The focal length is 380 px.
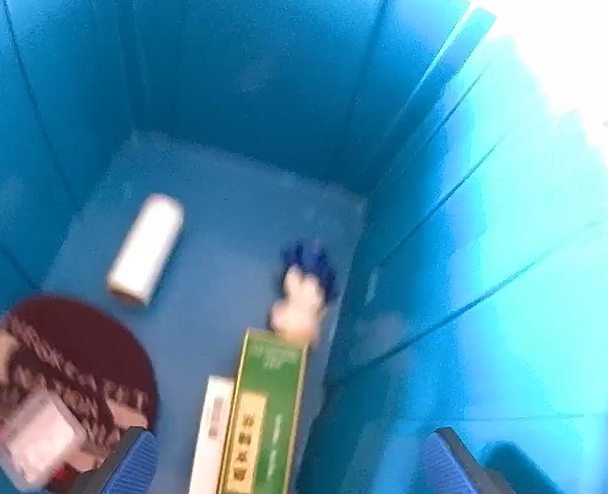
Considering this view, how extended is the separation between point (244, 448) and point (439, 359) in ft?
0.620

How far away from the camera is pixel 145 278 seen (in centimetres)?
33.1

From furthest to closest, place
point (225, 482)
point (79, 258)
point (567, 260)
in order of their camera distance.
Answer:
point (79, 258) → point (225, 482) → point (567, 260)

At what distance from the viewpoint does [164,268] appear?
380mm

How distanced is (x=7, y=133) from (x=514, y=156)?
1.147 ft

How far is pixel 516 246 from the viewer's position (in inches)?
6.20

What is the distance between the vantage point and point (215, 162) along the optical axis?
1.493ft

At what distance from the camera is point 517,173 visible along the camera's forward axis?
0.573 ft

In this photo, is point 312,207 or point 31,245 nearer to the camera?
point 31,245

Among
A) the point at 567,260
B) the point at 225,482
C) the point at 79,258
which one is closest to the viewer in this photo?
the point at 567,260

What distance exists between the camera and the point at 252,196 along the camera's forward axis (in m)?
0.442

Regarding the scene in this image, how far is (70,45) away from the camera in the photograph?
0.845 feet

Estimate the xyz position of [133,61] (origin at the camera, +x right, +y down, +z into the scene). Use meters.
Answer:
(-0.179, -0.213, 0.350)

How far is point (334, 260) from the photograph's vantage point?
42.3 centimetres

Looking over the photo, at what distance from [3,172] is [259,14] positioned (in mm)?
253

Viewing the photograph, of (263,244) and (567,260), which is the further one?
(263,244)

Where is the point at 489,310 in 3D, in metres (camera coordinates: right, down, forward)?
(0.087, 0.027, 0.161)

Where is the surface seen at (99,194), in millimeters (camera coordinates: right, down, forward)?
(-237, -71, 400)

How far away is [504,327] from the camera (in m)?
0.146

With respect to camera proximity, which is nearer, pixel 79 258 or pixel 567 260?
pixel 567 260

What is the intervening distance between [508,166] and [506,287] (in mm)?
73

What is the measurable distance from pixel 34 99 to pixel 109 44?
0.111 m

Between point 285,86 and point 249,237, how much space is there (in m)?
0.168
